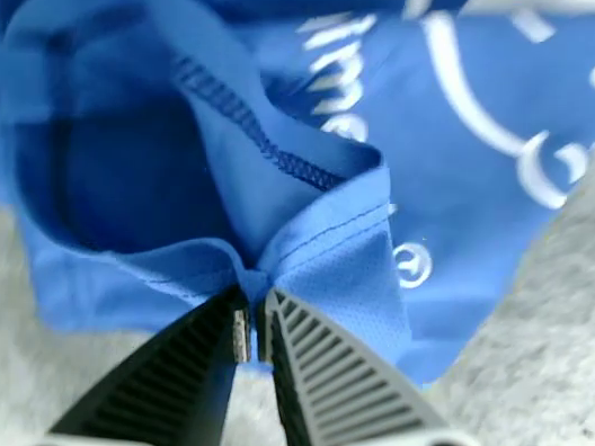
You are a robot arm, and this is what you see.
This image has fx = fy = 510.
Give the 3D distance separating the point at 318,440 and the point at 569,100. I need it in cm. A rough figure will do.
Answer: 14 centimetres
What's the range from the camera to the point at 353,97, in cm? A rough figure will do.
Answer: 16 centimetres
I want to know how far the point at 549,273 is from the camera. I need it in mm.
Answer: 200 millimetres
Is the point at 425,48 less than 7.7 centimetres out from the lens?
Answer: no
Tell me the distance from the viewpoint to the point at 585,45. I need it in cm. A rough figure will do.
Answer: 16 centimetres
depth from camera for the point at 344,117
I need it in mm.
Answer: 160 millimetres
